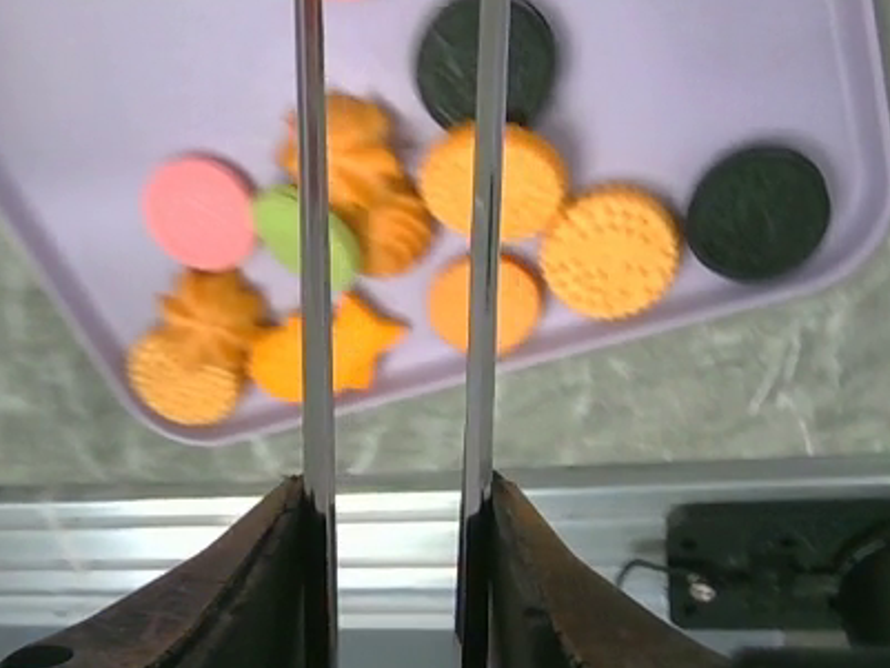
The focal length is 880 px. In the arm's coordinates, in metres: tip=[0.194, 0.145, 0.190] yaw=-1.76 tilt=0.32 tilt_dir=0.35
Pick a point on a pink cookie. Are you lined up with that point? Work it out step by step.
Pink cookie: at (198, 207)
Where the gripper would land: (501, 173)
Gap right in the image: about -0.113 m
Gap up in the image: about -0.026 m
Image right, in the arm's axes = (cos(yaw), sin(yaw)) = (cos(-1.76), sin(-1.76)) = (-0.188, -0.982)
Image up, in the arm's axes = (-sin(yaw), cos(yaw)) = (0.982, -0.188)
Move = gap right * image right + gap up * image up = -0.113 * (-0.188, -0.982) + (-0.026) * (0.982, -0.188) = (-0.004, 0.116) m
New position = tip + move = (0.194, 0.145) + (-0.004, 0.116) = (0.190, 0.261) m
Length of the move = sqrt((-0.004)^2 + 0.116^2) = 0.116 m
Lined up (within 0.02 m)? 0.116 >= 0.02, so no
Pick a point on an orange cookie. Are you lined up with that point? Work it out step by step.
Orange cookie: at (613, 251)
Where the gripper would land: (501, 173)
Gap right in the image: about 0.039 m
Gap up in the image: about -0.029 m
Image right, in the arm's axes = (cos(yaw), sin(yaw)) = (cos(-1.76), sin(-1.76)) = (-0.188, -0.982)
Image up, in the arm's axes = (-sin(yaw), cos(yaw)) = (0.982, -0.188)
Move = gap right * image right + gap up * image up = 0.039 * (-0.188, -0.982) + (-0.029) * (0.982, -0.188) = (-0.036, -0.033) m
New position = tip + move = (0.194, 0.145) + (-0.036, -0.033) = (0.158, 0.112) m
Length of the move = sqrt((-0.036)^2 + (-0.033)^2) = 0.049 m
Lined up (within 0.02 m)? 0.049 >= 0.02, so no
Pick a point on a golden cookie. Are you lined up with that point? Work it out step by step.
Golden cookie: at (194, 396)
Where the gripper would land: (501, 173)
Gap right in the image: about -0.126 m
Gap up in the image: about -0.108 m
Image right, in the arm's axes = (cos(yaw), sin(yaw)) = (cos(-1.76), sin(-1.76)) = (-0.188, -0.982)
Image up, in the arm's axes = (-sin(yaw), cos(yaw)) = (0.982, -0.188)
Move = gap right * image right + gap up * image up = -0.126 * (-0.188, -0.982) + (-0.108) * (0.982, -0.188) = (-0.082, 0.144) m
New position = tip + move = (0.194, 0.145) + (-0.082, 0.144) = (0.112, 0.289) m
Length of the move = sqrt((-0.082)^2 + 0.144^2) = 0.166 m
Lined up (within 0.02 m)? 0.166 >= 0.02, so no
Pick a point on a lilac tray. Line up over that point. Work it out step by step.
Lilac tray: at (89, 18)
Where the gripper would land: (501, 173)
Gap right in the image: about -0.145 m
Gap up in the image: about 0.039 m
Image right, in the arm's axes = (cos(yaw), sin(yaw)) = (cos(-1.76), sin(-1.76)) = (-0.188, -0.982)
Image up, in the arm's axes = (-sin(yaw), cos(yaw)) = (0.982, -0.188)
Move = gap right * image right + gap up * image up = -0.145 * (-0.188, -0.982) + 0.039 * (0.982, -0.188) = (0.066, 0.135) m
New position = tip + move = (0.194, 0.145) + (0.066, 0.135) = (0.260, 0.280) m
Length of the move = sqrt(0.066^2 + 0.135^2) = 0.150 m
Lined up already (within 0.02 m)? 0.150 >= 0.02, so no
